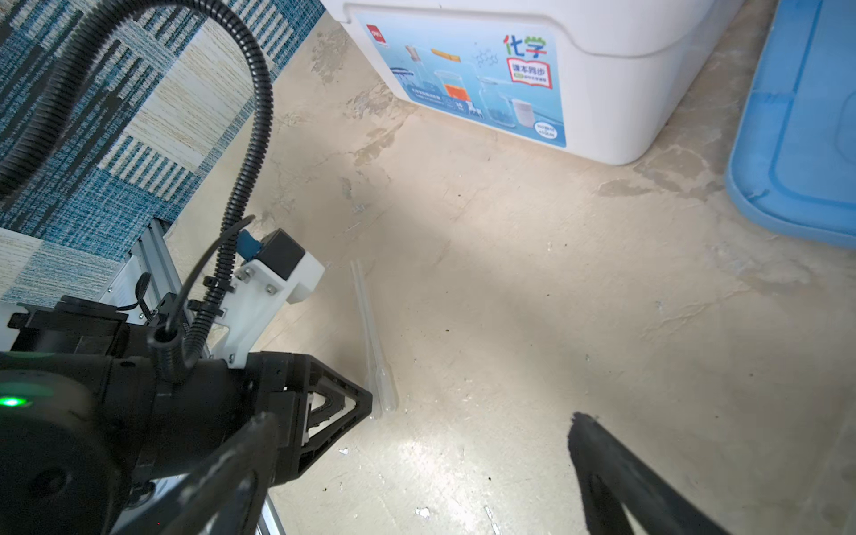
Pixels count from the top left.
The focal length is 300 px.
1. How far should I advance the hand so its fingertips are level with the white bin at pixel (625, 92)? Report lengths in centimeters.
11.5 centimeters
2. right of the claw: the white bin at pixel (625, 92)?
yes
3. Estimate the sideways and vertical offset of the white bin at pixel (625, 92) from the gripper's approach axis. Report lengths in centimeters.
10.8 centimeters to the right, 9.1 centimeters up
